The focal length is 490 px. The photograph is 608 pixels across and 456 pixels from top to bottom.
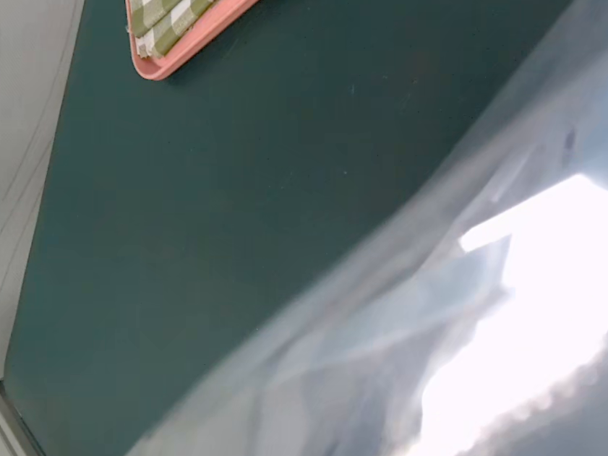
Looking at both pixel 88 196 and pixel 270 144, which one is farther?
pixel 88 196

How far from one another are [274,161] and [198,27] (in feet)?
0.386

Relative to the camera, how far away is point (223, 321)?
0.349 metres

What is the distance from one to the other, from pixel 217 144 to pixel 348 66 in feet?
0.398

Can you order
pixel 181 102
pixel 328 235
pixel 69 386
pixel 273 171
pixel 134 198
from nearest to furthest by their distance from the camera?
1. pixel 328 235
2. pixel 273 171
3. pixel 181 102
4. pixel 134 198
5. pixel 69 386

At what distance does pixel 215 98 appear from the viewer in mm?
378

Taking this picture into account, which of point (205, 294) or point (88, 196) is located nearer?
point (205, 294)

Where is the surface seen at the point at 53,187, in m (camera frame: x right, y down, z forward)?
(-0.258, -0.039, 0.544)

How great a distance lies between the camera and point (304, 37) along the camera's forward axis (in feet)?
1.063

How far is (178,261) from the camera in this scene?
0.390 m

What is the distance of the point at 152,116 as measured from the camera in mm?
433

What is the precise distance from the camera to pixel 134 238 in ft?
1.419

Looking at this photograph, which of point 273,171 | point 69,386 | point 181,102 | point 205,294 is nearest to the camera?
point 273,171

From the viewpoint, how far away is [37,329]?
0.539 metres

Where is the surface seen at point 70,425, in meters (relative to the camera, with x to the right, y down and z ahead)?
(-0.216, 0.174, 0.479)

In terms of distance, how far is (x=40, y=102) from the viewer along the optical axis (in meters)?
0.533

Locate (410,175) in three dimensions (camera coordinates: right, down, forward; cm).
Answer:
(5.9, -2.7, 26.1)

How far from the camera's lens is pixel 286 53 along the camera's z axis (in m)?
0.334

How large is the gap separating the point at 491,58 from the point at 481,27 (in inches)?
0.69

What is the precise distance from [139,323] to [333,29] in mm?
267

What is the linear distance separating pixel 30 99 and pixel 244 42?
282 millimetres

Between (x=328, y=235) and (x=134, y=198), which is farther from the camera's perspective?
(x=134, y=198)

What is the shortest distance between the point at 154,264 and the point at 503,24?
1.005 feet
